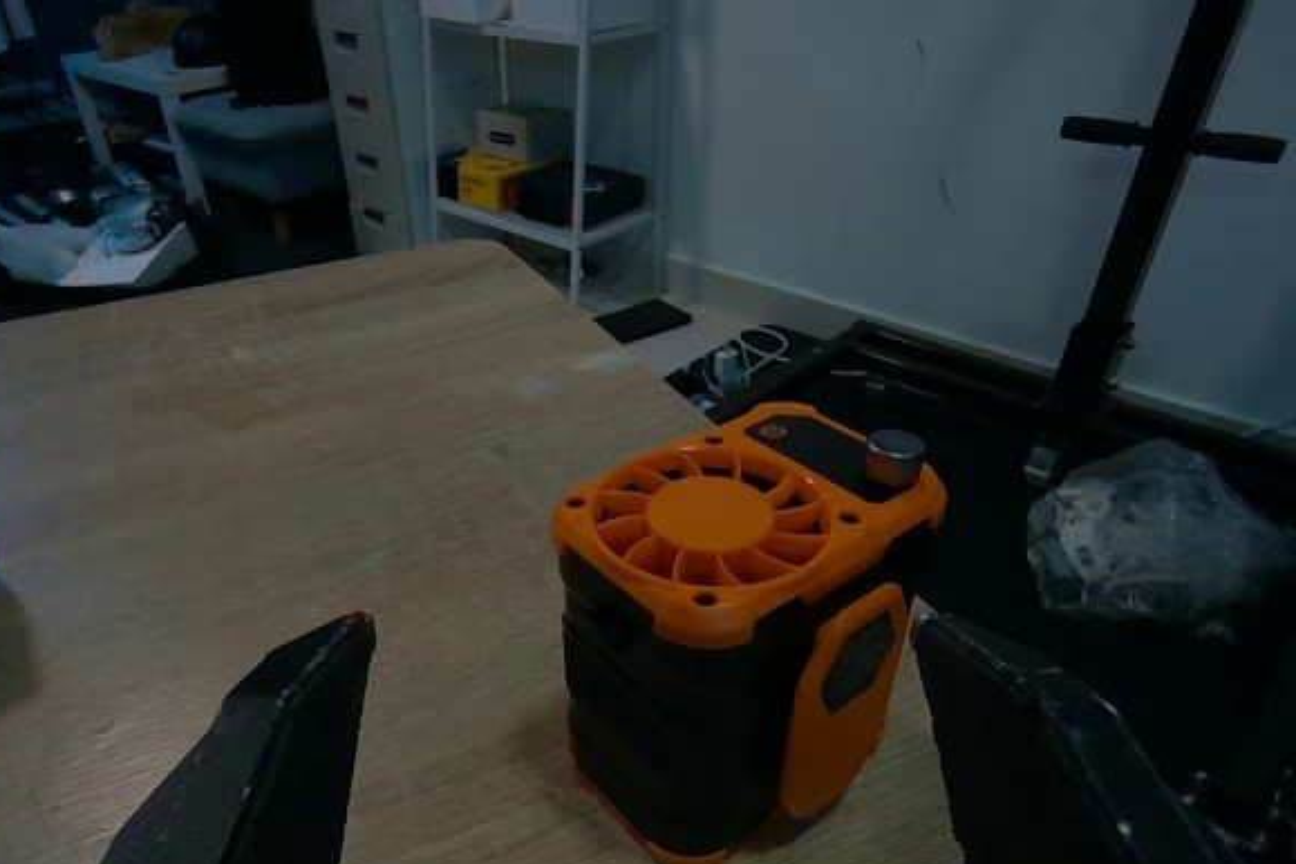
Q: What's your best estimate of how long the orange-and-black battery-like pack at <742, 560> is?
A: Approximately 115 mm
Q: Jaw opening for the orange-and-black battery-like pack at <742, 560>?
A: Approximately 76 mm
